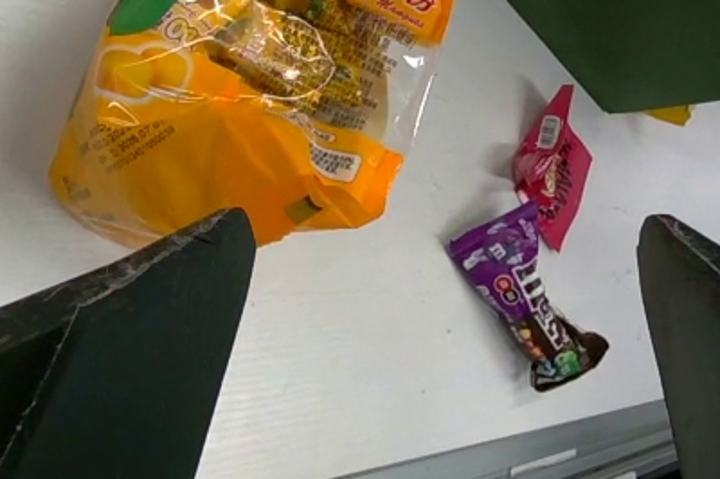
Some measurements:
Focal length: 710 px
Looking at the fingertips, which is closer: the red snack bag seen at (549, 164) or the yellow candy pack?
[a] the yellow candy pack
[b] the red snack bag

a

